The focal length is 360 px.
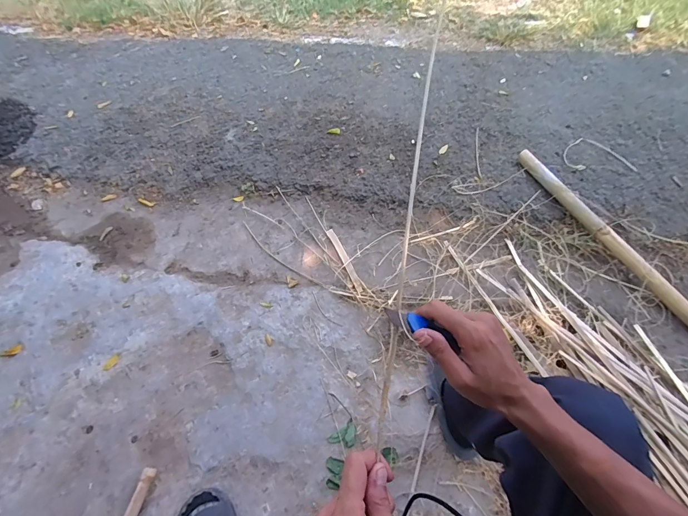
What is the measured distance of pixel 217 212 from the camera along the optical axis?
137.8 centimetres

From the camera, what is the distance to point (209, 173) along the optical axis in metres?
1.430

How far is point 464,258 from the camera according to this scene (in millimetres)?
1226

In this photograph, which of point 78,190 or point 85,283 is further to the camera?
point 78,190

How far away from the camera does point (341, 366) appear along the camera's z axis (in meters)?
1.023

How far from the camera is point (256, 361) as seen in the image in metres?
1.032

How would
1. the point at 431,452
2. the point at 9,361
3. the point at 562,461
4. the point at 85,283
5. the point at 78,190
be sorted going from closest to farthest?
the point at 562,461, the point at 431,452, the point at 9,361, the point at 85,283, the point at 78,190

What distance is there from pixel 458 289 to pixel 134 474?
0.999 meters

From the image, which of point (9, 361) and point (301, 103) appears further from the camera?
point (301, 103)

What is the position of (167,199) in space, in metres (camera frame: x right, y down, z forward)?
(-0.681, -0.224, 1.399)

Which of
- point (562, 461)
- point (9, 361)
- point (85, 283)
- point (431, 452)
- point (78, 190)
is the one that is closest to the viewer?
point (562, 461)

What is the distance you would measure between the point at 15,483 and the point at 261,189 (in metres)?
1.061

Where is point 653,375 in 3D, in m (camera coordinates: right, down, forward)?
(0.826, 0.314, 0.971)

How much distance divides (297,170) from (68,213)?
0.887 m

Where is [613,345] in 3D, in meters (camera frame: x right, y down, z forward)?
(0.772, 0.251, 1.040)

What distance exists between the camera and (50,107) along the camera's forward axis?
1.665 m

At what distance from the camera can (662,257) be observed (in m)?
1.227

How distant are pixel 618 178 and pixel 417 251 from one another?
0.837 m

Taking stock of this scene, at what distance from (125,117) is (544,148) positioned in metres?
1.777

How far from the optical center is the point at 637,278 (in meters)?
1.156

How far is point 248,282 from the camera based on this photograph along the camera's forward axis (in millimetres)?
1207

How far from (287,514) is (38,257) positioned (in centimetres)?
119.9

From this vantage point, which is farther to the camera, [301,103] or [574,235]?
[301,103]
